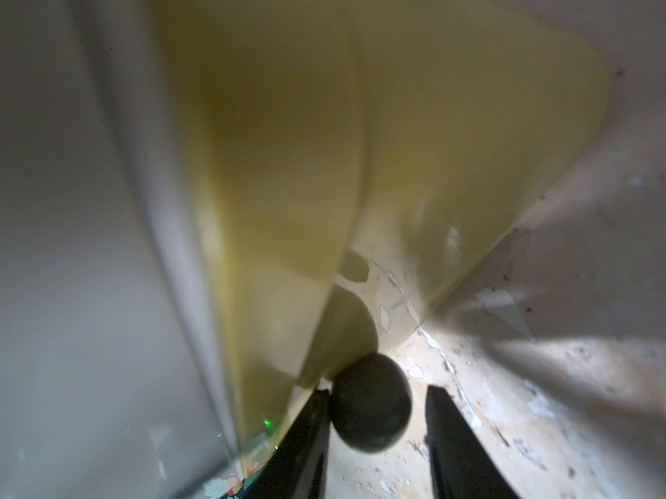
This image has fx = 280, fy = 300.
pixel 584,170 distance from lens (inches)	2.2
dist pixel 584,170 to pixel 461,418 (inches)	2.6
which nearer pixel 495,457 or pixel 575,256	pixel 575,256
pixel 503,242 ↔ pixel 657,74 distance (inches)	1.8
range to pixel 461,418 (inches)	2.9
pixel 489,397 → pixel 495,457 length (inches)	1.0
